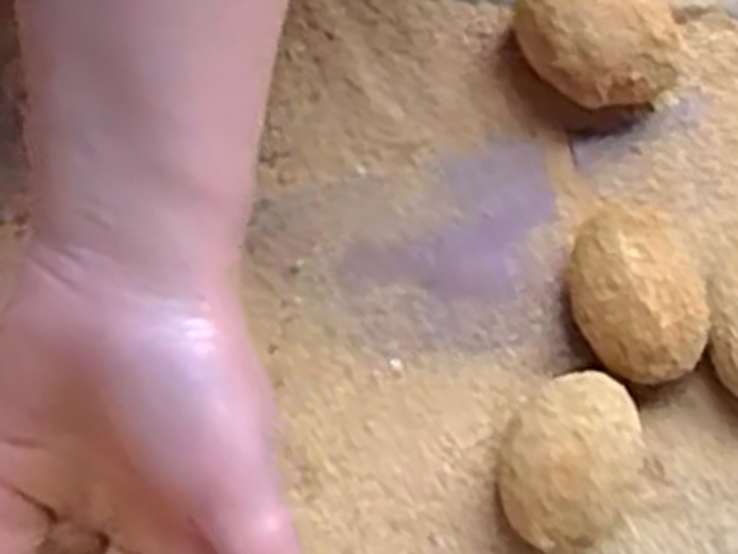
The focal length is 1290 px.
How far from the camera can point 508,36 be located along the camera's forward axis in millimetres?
515

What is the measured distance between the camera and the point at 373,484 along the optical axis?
0.49m

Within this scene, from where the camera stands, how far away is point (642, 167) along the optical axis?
511 millimetres

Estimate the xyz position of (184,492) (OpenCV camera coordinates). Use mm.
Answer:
(-48, 56, 344)

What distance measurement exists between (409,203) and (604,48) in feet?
0.32

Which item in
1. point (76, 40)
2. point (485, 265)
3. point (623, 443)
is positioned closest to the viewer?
point (76, 40)

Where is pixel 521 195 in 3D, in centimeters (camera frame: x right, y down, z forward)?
(6.0, -3.2, 51.0)

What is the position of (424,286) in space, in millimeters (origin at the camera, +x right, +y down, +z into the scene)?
(22, 4, 506)

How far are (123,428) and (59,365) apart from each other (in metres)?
0.02

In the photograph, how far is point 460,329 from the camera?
0.50 meters

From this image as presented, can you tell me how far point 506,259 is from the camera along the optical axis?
505mm

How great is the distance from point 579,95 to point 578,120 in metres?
0.03

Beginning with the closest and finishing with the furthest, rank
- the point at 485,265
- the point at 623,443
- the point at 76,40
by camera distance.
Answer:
the point at 76,40 < the point at 623,443 < the point at 485,265

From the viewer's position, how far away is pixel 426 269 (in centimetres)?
50.8

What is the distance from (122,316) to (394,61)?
221mm

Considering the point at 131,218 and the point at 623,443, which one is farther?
the point at 623,443

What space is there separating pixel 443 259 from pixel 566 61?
0.299 ft

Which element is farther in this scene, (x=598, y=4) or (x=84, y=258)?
(x=598, y=4)

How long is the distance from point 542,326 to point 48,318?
222 millimetres

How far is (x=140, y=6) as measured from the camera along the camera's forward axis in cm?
30.5

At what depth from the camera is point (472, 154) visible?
51.3 centimetres

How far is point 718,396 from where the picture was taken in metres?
0.50

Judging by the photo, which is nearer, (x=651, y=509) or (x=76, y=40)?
(x=76, y=40)
